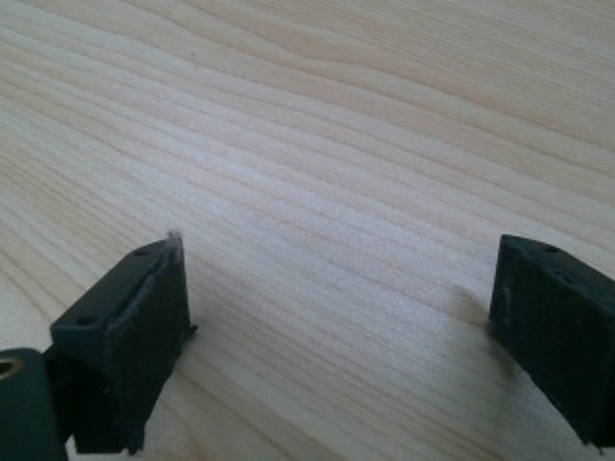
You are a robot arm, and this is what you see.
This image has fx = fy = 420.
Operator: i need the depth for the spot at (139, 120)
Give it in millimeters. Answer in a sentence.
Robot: The distance from the camera to the spot at (139, 120) is 142 mm.
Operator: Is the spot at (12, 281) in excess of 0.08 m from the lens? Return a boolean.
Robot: True
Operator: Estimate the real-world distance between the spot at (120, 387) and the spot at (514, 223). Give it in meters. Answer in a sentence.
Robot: The actual distance between the spot at (120, 387) and the spot at (514, 223) is close to 0.11 m.
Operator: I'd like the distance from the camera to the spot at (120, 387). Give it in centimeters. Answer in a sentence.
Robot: In camera coordinates, the spot at (120, 387) has a depth of 6 cm.
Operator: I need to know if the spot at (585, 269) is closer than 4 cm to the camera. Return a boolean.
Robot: False
